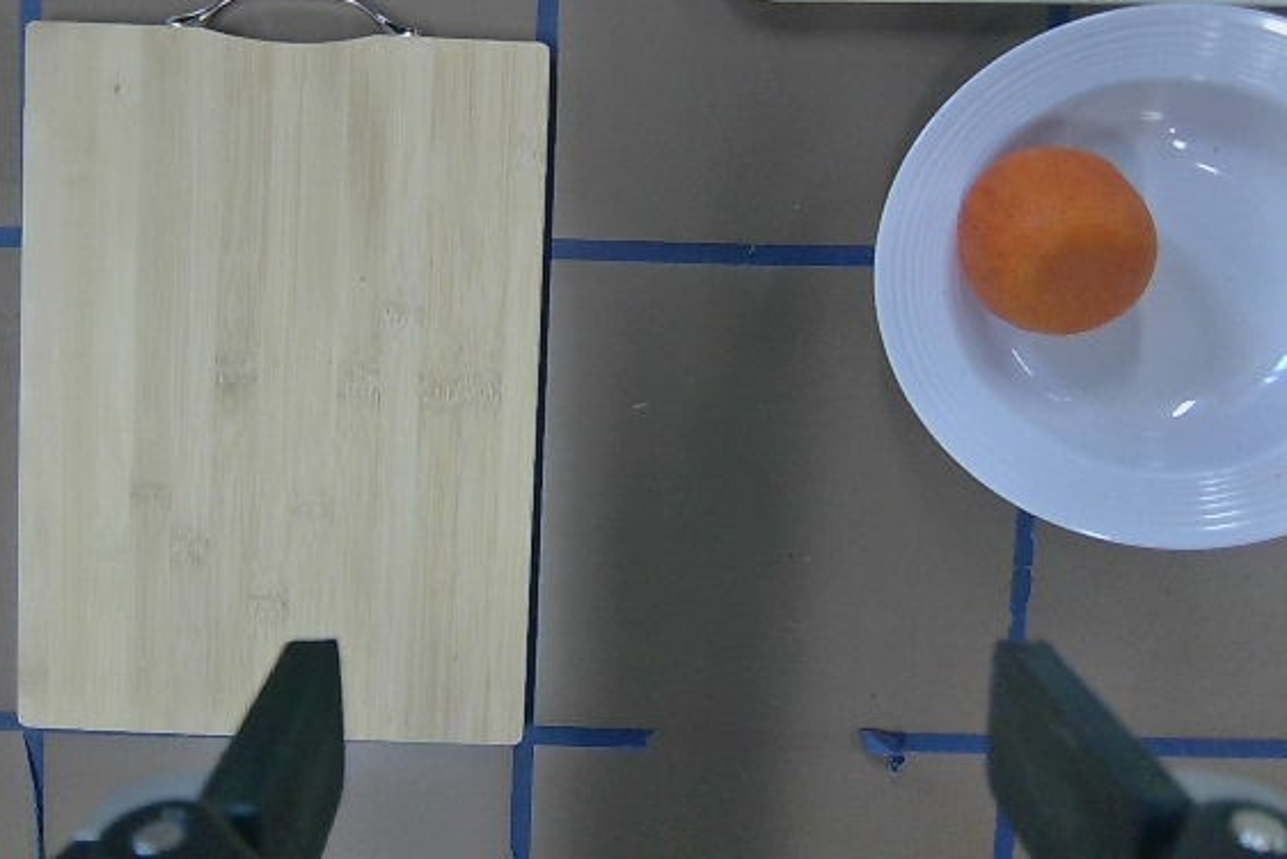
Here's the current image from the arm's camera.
- With an aperture of 4.9 cm, is the gripper too narrow for the orange at column 1054, row 230?
A. Yes B. No
- A. Yes
- If the bamboo cutting board at column 282, row 273 were picked up and set down at the orange at column 1054, row 230, which way would it have moved across the image: left or right?
A. right B. left
- A. right
